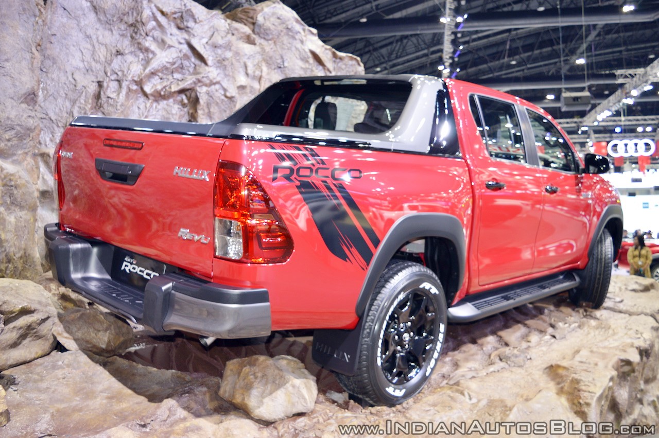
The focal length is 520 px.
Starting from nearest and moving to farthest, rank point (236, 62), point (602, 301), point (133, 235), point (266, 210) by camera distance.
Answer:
point (266, 210) → point (133, 235) → point (602, 301) → point (236, 62)

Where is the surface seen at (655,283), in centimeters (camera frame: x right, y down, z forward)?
(349, 70, 552)

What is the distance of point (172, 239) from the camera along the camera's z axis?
214 centimetres

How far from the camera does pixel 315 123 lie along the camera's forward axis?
3549 millimetres

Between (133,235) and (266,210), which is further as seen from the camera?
(133,235)

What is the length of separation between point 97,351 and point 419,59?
61.0 feet

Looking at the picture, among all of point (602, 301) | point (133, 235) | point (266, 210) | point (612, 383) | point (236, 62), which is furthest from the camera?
point (236, 62)

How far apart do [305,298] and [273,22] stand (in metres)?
6.89

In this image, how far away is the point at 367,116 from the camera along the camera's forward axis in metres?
3.12

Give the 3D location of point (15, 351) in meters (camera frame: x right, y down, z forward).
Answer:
(-1.70, 0.72, 2.79)

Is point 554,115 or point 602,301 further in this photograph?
point 554,115

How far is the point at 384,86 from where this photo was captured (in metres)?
2.98

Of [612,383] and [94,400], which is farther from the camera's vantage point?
[612,383]

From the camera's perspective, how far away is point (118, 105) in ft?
19.4

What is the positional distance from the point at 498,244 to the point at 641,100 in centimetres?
2530

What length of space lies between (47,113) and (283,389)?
13.8ft

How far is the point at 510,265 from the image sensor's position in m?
3.29

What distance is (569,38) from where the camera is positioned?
1911 centimetres

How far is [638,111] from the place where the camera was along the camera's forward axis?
27844 millimetres

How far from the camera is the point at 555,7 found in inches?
558

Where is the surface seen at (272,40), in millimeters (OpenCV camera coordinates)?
(-890, -2763, 7988)

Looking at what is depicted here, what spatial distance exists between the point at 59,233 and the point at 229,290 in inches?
54.4

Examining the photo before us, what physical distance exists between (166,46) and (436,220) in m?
5.25
